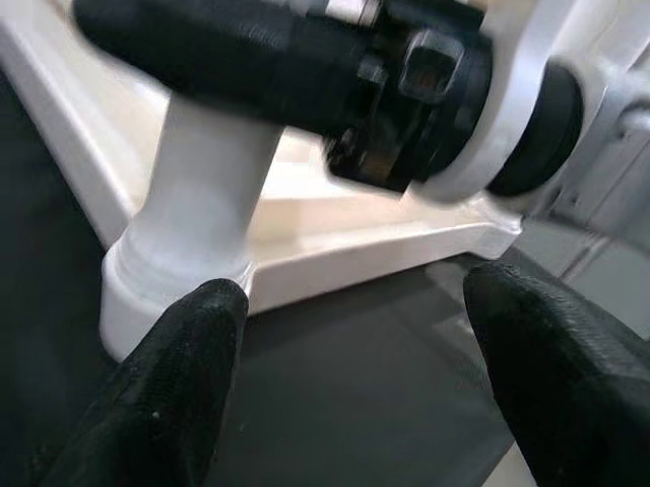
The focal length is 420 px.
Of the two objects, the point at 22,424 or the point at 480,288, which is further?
the point at 22,424

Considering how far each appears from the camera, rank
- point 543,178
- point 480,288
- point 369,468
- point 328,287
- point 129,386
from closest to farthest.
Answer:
point 129,386 < point 480,288 < point 543,178 < point 369,468 < point 328,287

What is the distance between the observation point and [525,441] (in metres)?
0.07

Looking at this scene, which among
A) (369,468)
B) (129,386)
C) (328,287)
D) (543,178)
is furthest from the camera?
(328,287)

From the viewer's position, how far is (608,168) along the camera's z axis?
12.6 centimetres

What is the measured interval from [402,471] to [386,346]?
0.312 feet

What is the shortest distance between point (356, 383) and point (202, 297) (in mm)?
200

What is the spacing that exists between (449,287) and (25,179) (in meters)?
0.37

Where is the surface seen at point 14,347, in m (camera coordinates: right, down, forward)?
(-0.139, 0.046, 0.184)

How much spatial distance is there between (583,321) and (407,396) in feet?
0.74

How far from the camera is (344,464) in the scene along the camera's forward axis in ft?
0.70

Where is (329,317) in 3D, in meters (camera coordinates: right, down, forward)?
(0.001, 0.055, 0.306)

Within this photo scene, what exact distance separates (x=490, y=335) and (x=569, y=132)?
72 mm

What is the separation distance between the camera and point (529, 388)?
0.07 metres

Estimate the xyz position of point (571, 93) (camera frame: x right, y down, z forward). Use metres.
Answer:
(0.071, -0.043, 0.120)

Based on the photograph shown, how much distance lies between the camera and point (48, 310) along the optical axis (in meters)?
0.20

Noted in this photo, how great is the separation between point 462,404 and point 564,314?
0.817 feet

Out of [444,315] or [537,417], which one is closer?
[537,417]

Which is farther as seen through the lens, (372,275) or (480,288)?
(372,275)

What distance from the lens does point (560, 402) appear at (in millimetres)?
64

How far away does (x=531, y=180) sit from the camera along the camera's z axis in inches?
5.05

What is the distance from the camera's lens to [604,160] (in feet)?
0.41

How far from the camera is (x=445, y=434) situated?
0.858ft
